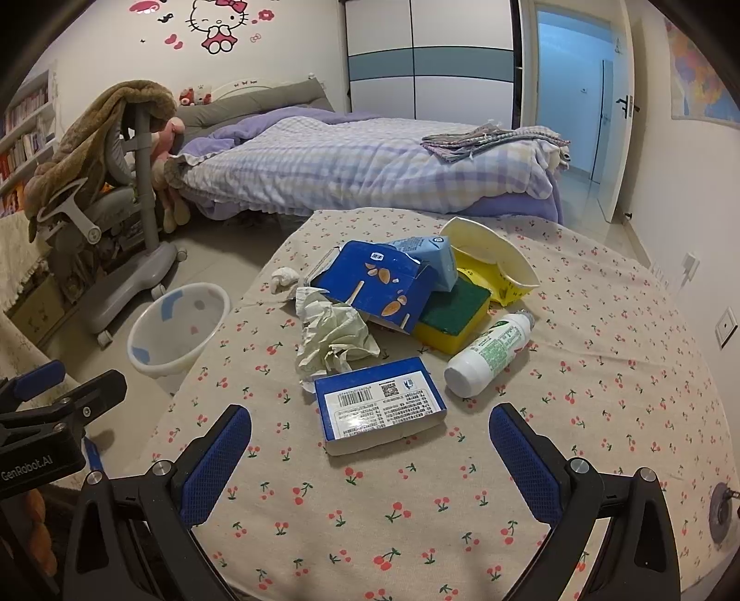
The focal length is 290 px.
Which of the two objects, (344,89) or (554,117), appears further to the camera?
(554,117)

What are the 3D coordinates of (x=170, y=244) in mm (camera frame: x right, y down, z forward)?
(-945, -378, 1051)

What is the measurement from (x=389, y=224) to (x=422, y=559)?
1.569 feet

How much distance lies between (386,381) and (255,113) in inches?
83.25

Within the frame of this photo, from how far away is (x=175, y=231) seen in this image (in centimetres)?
144.3

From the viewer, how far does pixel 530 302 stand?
0.316 m

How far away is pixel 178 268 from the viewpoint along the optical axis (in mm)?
1088

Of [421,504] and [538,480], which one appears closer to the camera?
[538,480]

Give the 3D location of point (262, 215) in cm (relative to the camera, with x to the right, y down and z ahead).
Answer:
(-55.3, -55.8, 129.0)

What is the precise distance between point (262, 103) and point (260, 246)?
1313mm

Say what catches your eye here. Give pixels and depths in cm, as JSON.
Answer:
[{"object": "table", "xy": [601, 370], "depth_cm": 23.8}]

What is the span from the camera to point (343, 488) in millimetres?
180

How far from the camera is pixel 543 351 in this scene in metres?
0.261

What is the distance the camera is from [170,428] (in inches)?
8.65

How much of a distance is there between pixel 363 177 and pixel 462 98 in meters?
2.036

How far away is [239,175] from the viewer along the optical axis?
0.856m

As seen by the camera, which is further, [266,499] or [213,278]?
[213,278]

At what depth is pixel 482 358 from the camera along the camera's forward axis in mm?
217
